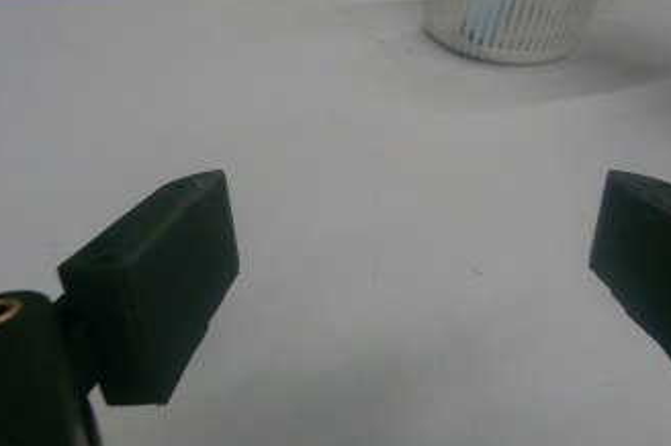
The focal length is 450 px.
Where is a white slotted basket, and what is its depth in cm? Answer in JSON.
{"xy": [512, 21], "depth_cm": 29.9}
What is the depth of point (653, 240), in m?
0.08
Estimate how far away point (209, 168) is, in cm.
20.6
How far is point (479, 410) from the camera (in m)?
0.14
